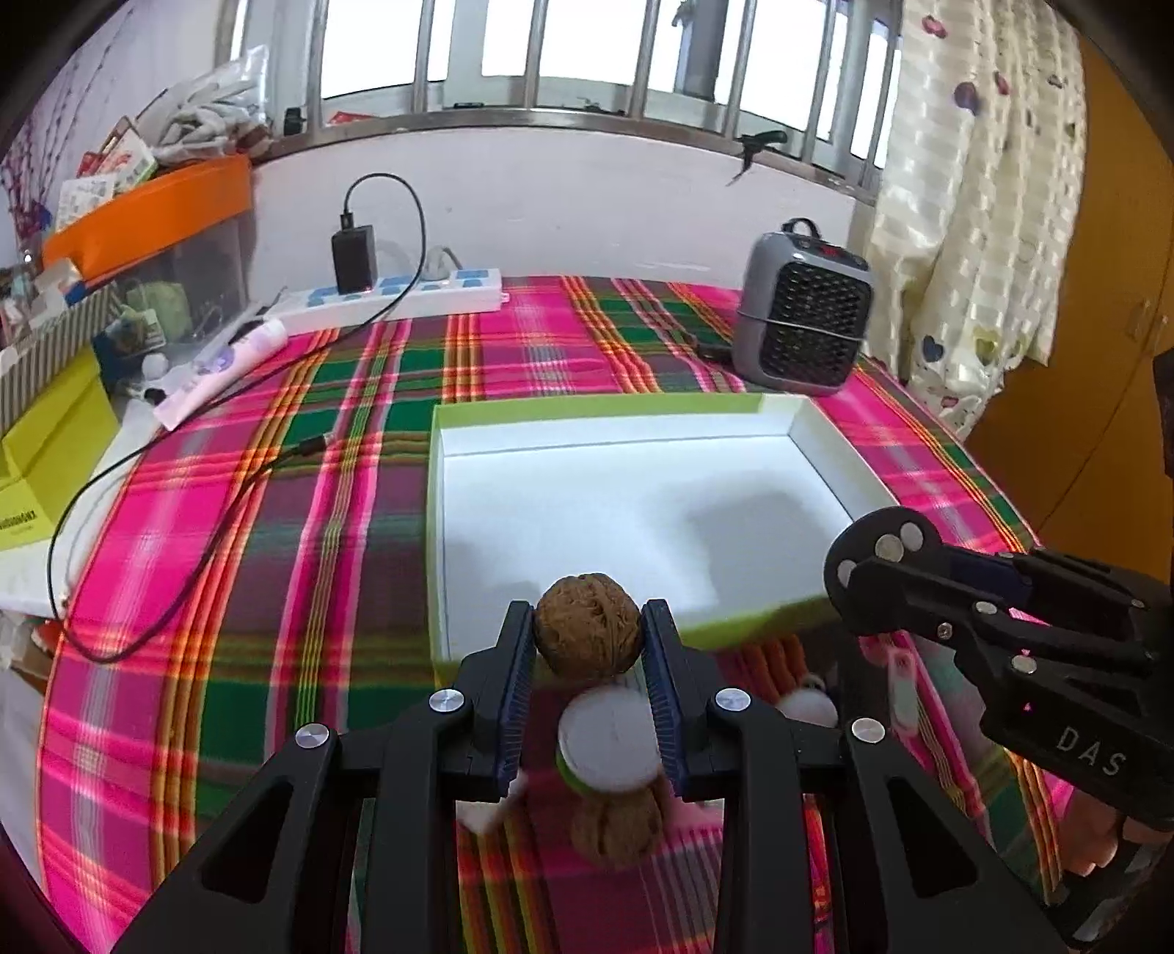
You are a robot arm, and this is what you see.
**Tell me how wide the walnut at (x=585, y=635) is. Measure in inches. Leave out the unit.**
1.1

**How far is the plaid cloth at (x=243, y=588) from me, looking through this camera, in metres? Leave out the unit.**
0.173

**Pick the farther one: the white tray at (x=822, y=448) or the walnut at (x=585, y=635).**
white tray

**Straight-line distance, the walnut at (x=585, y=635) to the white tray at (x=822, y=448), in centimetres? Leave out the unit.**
23.3

